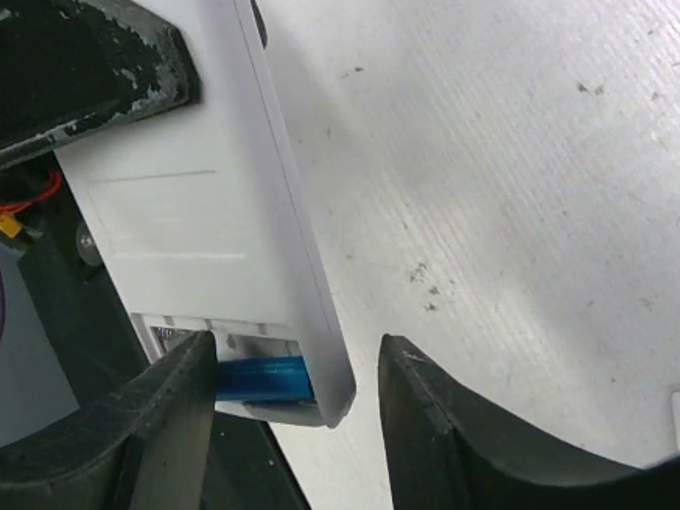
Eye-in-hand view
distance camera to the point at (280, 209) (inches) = 5
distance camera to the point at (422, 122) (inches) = 11
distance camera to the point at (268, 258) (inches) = 5
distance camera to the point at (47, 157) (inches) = 14
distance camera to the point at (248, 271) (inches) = 5
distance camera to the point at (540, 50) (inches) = 10
